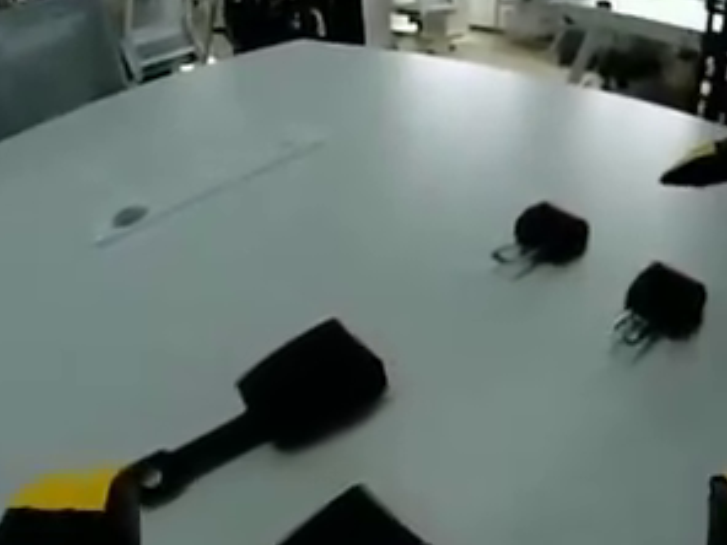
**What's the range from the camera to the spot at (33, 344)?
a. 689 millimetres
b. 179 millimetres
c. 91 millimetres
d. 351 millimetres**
d

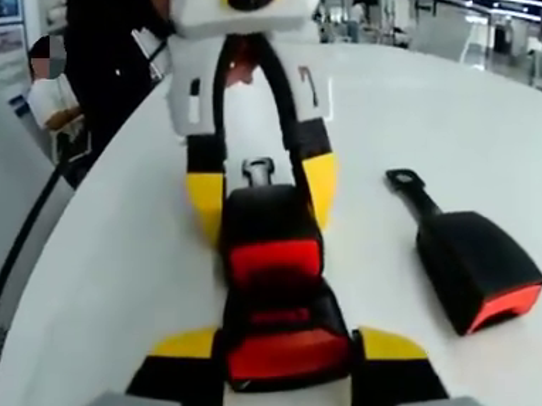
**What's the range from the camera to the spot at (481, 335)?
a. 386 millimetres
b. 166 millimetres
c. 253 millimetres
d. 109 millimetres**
d

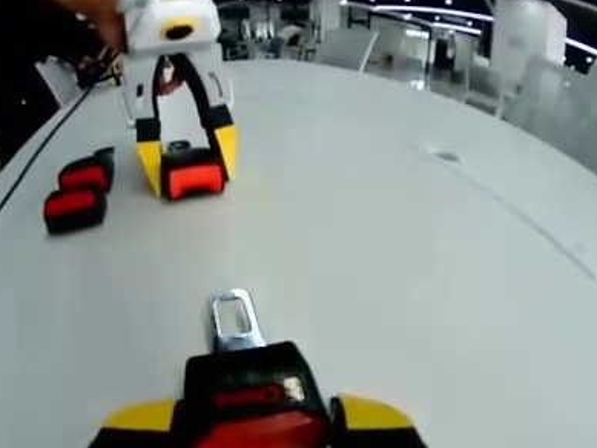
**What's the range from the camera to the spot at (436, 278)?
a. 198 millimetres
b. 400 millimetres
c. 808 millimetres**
a

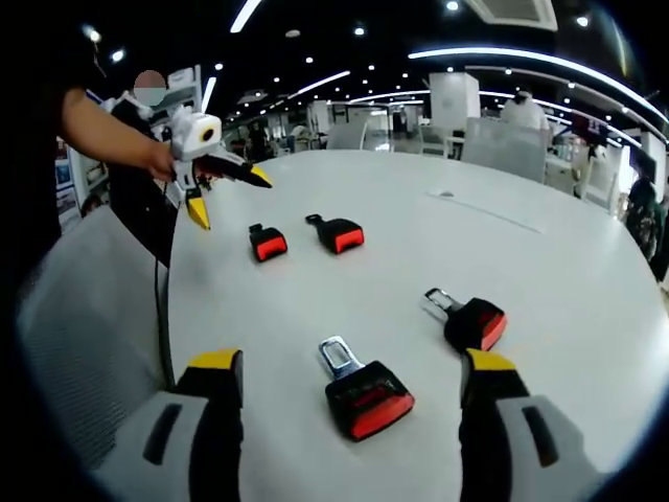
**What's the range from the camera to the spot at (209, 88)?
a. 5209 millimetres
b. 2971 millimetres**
b

